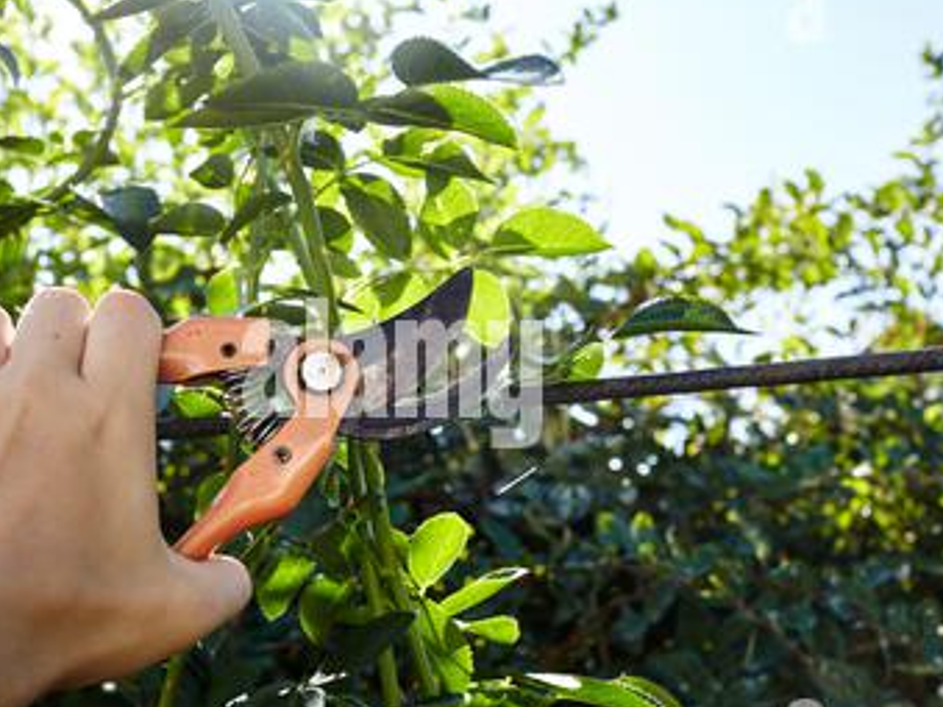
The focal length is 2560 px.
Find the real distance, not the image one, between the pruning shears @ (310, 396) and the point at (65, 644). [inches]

5.3

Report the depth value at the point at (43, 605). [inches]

33.2

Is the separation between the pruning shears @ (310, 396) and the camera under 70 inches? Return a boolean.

True

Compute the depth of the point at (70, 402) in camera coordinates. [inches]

34.3

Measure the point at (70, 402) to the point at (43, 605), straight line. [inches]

2.9

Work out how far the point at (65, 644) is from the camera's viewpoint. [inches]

33.6

